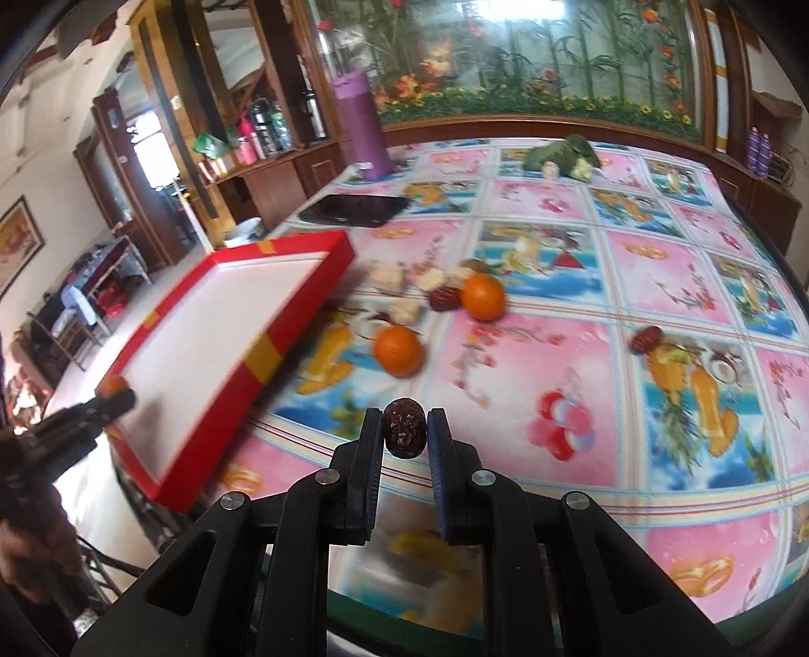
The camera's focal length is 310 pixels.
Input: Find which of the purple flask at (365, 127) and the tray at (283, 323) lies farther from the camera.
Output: The purple flask
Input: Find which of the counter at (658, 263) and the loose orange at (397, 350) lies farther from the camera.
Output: The counter
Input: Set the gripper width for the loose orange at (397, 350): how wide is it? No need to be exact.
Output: About 4 centimetres
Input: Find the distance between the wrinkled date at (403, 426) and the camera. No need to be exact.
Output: About 12 centimetres
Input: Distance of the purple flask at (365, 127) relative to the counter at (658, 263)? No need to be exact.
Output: About 50 centimetres
